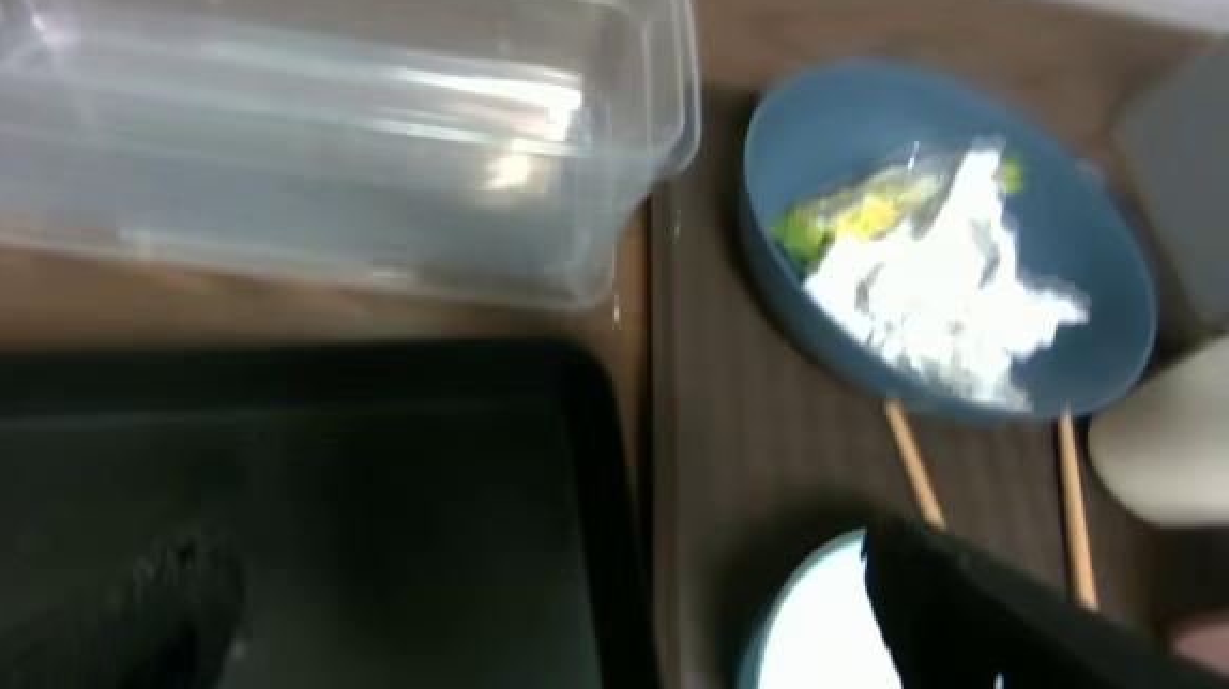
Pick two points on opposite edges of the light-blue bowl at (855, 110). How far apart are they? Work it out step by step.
True size ≈ 19.1 cm
Opposite edges: (746, 152), (1148, 353)
Size in the image = √((1148 − 746)² + (353 − 152)²) = 449 px
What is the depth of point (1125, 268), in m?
0.324
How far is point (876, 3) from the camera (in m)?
0.477
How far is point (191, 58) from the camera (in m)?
0.345
